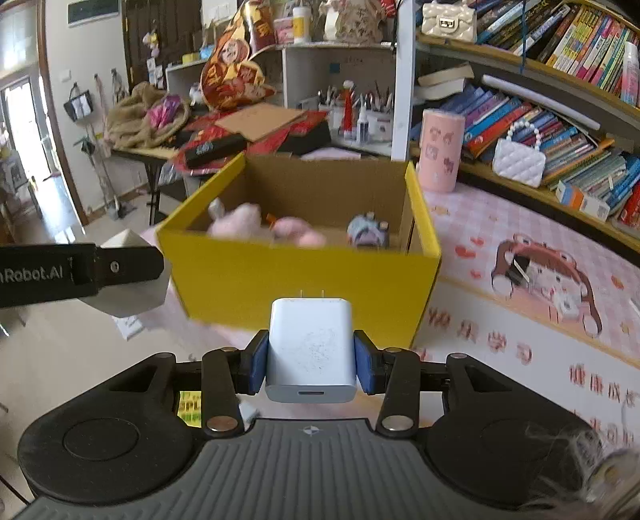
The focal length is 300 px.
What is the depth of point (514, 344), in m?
0.27
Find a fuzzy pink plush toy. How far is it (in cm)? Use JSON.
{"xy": [248, 224], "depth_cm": 30.3}
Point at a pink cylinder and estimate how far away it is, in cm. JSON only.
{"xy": [442, 150], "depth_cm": 51.1}
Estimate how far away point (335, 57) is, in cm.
90.1
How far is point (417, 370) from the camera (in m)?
0.08
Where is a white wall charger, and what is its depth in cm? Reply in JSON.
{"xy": [310, 352], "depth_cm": 12.0}
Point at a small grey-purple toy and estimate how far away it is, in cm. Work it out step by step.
Pixel: (366, 232)
Edge pixels: (346, 231), (388, 231)
Apparent size = 388 − 346 = 42 px
True size ≈ 5.5 cm
Depth = focal length × true size / apparent size = 300 × 5.5 / 42 = 39.3 cm
